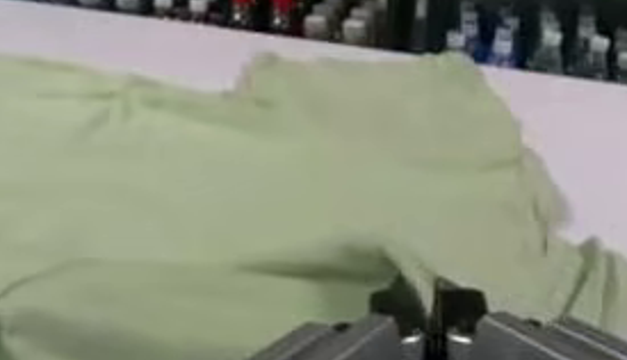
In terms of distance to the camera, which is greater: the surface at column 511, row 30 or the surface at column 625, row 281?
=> The surface at column 511, row 30.
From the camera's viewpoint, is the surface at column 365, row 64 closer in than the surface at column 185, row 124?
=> No.
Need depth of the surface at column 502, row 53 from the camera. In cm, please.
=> 130.6cm.
